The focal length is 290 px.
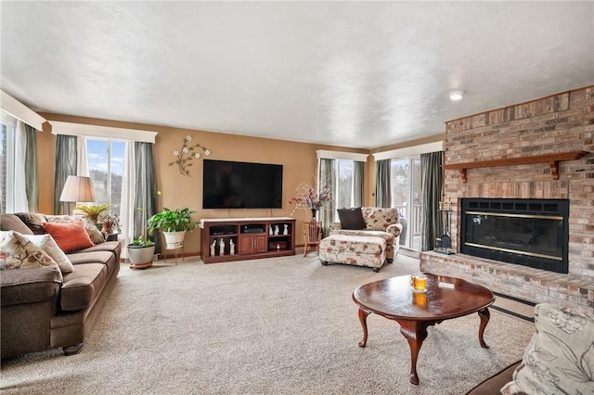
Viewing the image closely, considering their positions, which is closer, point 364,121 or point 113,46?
point 113,46

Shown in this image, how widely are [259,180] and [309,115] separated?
2.01 metres

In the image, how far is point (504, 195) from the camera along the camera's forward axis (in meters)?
3.85

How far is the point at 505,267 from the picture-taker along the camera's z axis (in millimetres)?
3549

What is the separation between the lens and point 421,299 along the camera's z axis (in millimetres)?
2166

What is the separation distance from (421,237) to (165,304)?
4.66 metres

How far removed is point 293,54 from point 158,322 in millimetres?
2643

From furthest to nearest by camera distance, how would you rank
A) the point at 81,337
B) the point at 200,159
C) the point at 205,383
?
the point at 200,159
the point at 81,337
the point at 205,383

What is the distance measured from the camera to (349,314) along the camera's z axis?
284cm

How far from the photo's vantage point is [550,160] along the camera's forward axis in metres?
3.24

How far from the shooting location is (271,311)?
2924 millimetres

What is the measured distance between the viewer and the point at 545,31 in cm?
205

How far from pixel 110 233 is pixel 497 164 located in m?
5.35

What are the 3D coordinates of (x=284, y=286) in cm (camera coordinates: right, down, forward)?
(-16, 113, 369)

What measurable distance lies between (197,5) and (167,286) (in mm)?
3126

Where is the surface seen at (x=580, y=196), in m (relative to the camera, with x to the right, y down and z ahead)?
(3.03, -0.01, 3.13)

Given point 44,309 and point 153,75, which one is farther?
point 153,75

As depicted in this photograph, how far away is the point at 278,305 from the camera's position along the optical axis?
307 cm

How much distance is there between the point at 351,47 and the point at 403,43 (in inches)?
15.5

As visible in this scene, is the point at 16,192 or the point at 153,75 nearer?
the point at 153,75

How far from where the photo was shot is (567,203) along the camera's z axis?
3.26 metres

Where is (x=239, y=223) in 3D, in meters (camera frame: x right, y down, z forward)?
(-1.01, 0.47, 5.20)

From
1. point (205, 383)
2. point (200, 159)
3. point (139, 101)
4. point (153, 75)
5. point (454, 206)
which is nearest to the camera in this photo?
point (205, 383)
